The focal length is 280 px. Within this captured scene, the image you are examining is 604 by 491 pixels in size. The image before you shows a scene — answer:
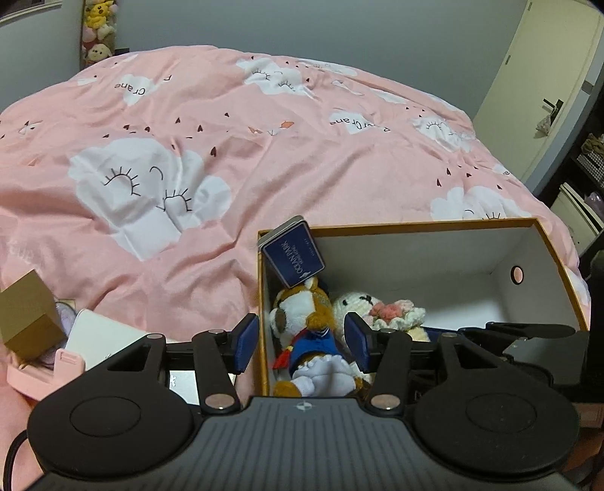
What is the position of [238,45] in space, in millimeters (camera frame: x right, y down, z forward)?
(-438, -1388, 1459)

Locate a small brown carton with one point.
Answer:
(26, 314)

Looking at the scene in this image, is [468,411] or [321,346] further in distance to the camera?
[321,346]

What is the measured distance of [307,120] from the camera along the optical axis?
1.842ft

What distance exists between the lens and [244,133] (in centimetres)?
42.8

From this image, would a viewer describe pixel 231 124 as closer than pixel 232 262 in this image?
No

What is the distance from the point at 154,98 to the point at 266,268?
1.628 feet

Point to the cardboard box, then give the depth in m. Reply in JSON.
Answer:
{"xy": [544, 242], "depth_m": 0.225}

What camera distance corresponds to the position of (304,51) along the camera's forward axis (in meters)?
1.564

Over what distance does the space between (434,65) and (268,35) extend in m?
1.276

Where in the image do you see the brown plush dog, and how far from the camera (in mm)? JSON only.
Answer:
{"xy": [306, 329], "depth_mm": 213}

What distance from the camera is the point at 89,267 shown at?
0.231 metres

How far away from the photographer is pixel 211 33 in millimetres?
1352

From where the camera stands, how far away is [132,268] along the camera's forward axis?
259 mm

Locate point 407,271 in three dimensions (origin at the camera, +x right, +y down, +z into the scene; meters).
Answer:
(0.110, 0.017, 0.288)

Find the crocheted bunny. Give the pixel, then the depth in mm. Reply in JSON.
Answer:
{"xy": [378, 310], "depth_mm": 225}

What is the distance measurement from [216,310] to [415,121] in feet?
2.601

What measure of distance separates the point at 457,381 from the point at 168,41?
7.018 ft

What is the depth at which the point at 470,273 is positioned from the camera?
1.040ft

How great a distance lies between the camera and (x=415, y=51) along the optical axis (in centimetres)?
159.5

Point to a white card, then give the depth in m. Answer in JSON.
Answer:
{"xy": [102, 336], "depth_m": 0.192}

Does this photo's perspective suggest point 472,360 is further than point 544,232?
No

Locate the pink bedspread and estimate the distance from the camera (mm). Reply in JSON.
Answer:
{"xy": [227, 151], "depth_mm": 366}
